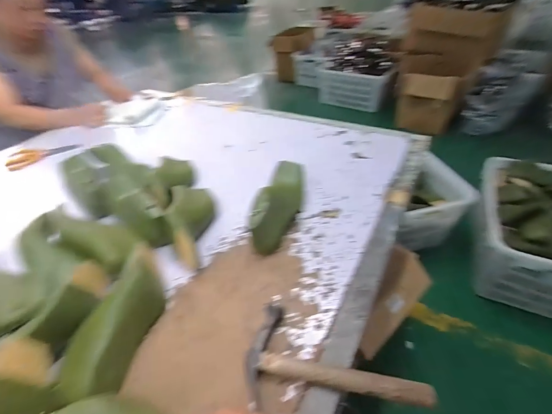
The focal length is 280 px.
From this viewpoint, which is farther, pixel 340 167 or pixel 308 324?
pixel 340 167

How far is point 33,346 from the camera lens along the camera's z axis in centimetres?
36.8

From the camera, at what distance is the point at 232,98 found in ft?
3.762

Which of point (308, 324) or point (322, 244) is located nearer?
point (308, 324)

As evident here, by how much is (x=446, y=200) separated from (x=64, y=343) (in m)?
1.479

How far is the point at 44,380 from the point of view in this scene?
1.180ft

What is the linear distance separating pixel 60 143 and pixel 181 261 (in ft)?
2.455

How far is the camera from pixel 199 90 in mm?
1211

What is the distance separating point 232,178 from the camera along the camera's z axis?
3.324 feet

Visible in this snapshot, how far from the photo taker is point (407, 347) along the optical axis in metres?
1.070

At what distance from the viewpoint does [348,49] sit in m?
2.559

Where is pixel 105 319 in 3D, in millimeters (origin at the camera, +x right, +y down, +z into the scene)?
(-239, 158, 399)

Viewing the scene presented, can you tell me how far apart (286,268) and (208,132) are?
68.4 centimetres

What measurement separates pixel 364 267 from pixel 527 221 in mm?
1224

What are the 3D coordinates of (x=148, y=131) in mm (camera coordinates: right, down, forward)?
(-446, -265, 989)

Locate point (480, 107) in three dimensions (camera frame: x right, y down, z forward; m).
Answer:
(1.547, -0.752, 2.141)

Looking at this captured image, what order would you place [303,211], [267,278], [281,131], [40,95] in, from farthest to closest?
[40,95] → [281,131] → [303,211] → [267,278]

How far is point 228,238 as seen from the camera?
0.564 metres

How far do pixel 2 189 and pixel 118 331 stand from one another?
716mm

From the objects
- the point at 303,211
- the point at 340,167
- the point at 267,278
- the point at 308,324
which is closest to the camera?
the point at 308,324

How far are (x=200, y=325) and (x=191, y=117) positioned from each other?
0.787 meters

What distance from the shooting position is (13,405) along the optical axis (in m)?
0.325

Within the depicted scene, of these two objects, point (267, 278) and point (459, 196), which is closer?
point (267, 278)
